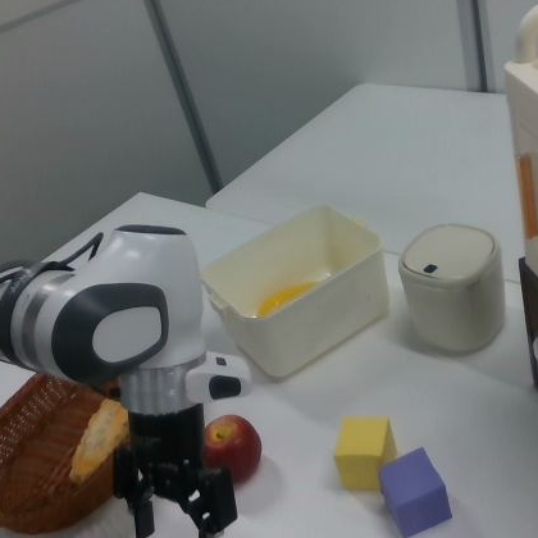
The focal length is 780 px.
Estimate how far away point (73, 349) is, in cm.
65.4
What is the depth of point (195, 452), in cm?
78.4
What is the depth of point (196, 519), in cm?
78.5
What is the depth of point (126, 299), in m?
0.684
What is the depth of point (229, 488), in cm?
78.3
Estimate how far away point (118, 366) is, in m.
0.682
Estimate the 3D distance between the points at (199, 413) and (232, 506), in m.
0.100
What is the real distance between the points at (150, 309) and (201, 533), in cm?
25.3
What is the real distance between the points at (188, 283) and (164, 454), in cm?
17.1
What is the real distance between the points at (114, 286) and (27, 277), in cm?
9.1
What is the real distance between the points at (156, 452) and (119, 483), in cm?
10.6
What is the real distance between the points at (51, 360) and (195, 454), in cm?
19.6
